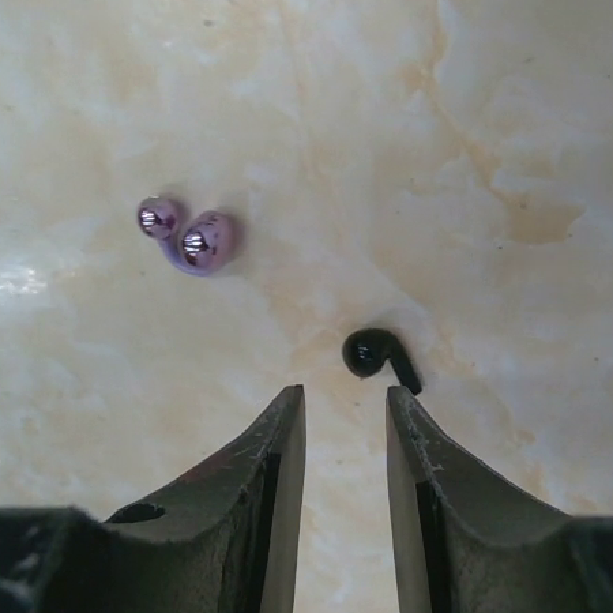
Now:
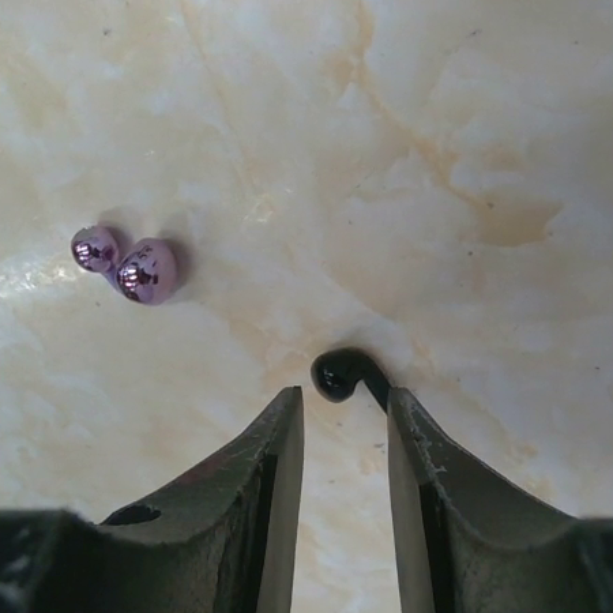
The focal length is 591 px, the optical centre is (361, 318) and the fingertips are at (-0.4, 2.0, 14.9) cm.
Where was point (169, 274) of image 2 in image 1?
[225, 246]
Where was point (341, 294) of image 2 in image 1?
[379, 278]
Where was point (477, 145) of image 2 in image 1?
[518, 153]
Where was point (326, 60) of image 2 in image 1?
[400, 68]
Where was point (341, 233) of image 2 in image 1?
[388, 221]
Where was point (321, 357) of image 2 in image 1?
[353, 335]
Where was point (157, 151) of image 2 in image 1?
[231, 133]
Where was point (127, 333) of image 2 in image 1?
[166, 303]
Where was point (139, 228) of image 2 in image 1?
[200, 201]
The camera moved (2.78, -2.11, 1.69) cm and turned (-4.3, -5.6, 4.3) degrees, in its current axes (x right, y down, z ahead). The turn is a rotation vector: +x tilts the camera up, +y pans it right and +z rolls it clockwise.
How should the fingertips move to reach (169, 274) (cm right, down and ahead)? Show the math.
Match in image 1: (225, 246)
Lens distortion: small
With the camera's turn undone = (225, 246) rotated by (4.3, 5.6, -4.3) degrees = (277, 210)
Parallax in x = 277 - 169 = 108 px
Pixels from centre = 277 - 361 = -84 px
Depth = (focal length · move right - pixels from centre · move ahead) / parallax = (591 · 2.78 - (-84) · 1.69) / 108 = (1642.98 - (-141.96)) / 108 = 1784.94 / 108 = 16.5 cm
Right of the camera = (x - centre x) · depth / focal length = (169 - 361) · 16.5 / 591 = -5.4 cm
Down from the camera = (y - centre y) · depth / focal length = (274 - 318) · 16.5 / 591 = -1.2 cm
Offset = (right, down, depth) - fingertips = (-5.4, -1.2, 16.5) - (-0.4, 2.0, 14.9) = (-5.0, -3.2, 1.6) cm
Would the fingertips close on that exact spot? no
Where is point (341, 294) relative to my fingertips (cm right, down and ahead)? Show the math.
Match in image 1: (379, 278)
Lens distortion: small
With the camera's turn undone = (379, 278) rotated by (4.3, 5.6, -4.3) degrees = (433, 229)
Parallax in x = 433 - 341 = 92 px
Pixels from centre = 433 - 361 = 72 px
Depth = (focal length · move right - pixels from centre · move ahead) / parallax = (591 · 2.78 - 72 · 1.69) / 92 = (1642.98 - 121.68) / 92 = 1521.3 / 92 = 16.5 cm
Right of the camera = (x - centre x) · depth / focal length = (341 - 361) · 16.5 / 591 = -0.6 cm
Down from the camera = (y - centre y) · depth / focal length = (294 - 318) · 16.5 / 591 = -0.7 cm
Offset = (right, down, depth) - fingertips = (-0.6, -0.7, 16.5) - (-0.4, 2.0, 14.9) = (-0.2, -2.7, 1.6) cm
Would the fingertips close on that exact spot? no
